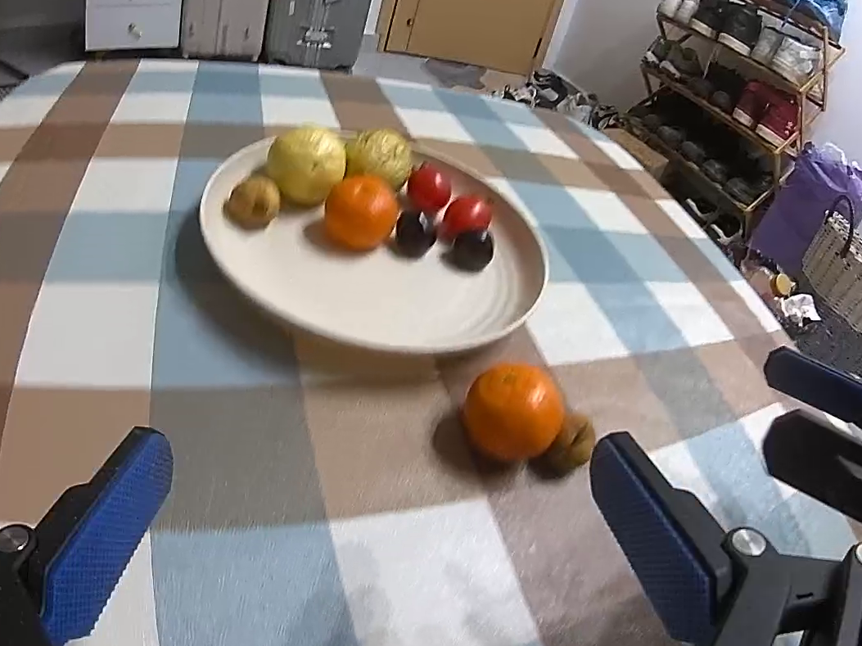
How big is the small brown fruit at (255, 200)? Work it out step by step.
Real size ≈ 3.1 cm
Opposite edges: (238, 224), (271, 180)
Apparent size = √((271 − 238)² + (224 − 180)²) = 55 px
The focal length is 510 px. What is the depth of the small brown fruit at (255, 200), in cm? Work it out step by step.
Depth = focal length × real size ÷ apparent size = 510 × 3.1 ÷ 55 = 28.7 cm
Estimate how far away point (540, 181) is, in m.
0.433
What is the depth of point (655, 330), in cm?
30.5
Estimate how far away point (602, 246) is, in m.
0.371
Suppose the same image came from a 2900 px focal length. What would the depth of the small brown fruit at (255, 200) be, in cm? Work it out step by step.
Depth = focal length × real size ÷ apparent size = 2900 × 3.1 ÷ 55 = 163.5 cm
